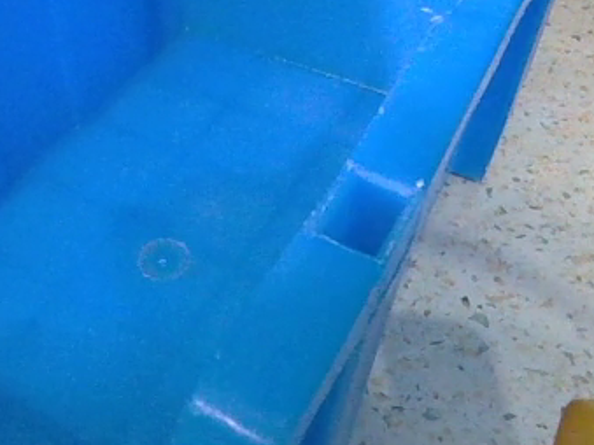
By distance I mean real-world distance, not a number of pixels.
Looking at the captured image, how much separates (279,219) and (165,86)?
8.0 centimetres

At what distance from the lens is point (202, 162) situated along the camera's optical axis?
23.9 centimetres

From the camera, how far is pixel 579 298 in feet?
0.716

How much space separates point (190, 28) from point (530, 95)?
0.138 metres

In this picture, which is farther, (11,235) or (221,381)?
(11,235)

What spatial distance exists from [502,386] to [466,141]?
0.264ft

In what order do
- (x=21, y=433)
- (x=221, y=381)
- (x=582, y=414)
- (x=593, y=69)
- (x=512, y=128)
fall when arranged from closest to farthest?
1. (x=221, y=381)
2. (x=582, y=414)
3. (x=21, y=433)
4. (x=512, y=128)
5. (x=593, y=69)

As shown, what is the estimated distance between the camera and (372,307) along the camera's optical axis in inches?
3.21

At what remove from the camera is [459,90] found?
104 millimetres

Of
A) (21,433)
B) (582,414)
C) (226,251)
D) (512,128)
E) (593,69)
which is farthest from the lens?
(593,69)

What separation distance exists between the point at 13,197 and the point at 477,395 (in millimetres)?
156

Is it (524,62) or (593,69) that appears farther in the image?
(593,69)

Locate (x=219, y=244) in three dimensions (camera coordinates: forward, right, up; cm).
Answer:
(21.7, -2.5, -0.7)

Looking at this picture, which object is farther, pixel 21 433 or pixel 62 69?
pixel 62 69

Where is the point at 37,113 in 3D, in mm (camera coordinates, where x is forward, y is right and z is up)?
(219, -87, 37)

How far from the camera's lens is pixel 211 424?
6.8cm

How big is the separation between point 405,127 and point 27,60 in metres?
0.152

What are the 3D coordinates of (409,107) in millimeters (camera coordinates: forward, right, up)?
(100, 16, 17)

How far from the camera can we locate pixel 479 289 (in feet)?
0.712

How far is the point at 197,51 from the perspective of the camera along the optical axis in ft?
0.916

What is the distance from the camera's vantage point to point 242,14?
27.0 centimetres

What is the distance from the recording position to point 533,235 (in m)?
0.233

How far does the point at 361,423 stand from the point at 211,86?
14.1 centimetres
